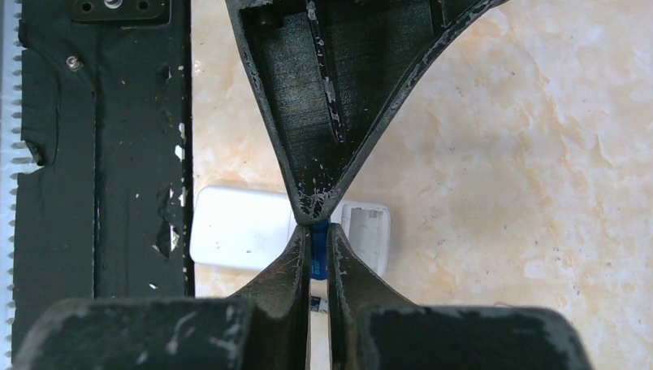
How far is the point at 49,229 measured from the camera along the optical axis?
242 mm

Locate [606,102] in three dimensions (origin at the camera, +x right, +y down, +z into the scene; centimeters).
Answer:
(21.6, -6.3, 26.5)

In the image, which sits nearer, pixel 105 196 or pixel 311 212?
pixel 311 212

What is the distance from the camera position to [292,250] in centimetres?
11.2

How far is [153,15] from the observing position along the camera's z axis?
0.841 feet

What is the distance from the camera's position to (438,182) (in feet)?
0.84

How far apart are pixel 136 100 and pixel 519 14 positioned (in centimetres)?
29.9

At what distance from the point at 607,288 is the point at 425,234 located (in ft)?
0.46

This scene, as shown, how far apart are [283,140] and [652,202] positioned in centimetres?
29.6

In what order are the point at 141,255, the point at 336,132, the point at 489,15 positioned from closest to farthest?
the point at 336,132 < the point at 141,255 < the point at 489,15

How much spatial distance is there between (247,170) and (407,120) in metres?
0.12

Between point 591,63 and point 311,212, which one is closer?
point 311,212

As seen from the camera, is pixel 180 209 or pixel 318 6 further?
pixel 180 209

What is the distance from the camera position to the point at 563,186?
0.26 metres

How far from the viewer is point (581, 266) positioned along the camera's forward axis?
25.4cm

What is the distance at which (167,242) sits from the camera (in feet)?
0.82

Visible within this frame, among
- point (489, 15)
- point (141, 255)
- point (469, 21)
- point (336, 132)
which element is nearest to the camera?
point (469, 21)

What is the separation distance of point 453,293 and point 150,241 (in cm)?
21.9

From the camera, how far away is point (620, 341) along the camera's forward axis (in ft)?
0.82

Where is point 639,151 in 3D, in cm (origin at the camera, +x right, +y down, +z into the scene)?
(24.0, -2.6, 26.2)

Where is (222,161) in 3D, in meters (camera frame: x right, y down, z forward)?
(-0.076, -0.017, 0.256)

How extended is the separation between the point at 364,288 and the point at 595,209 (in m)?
0.26

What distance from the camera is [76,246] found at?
242 millimetres
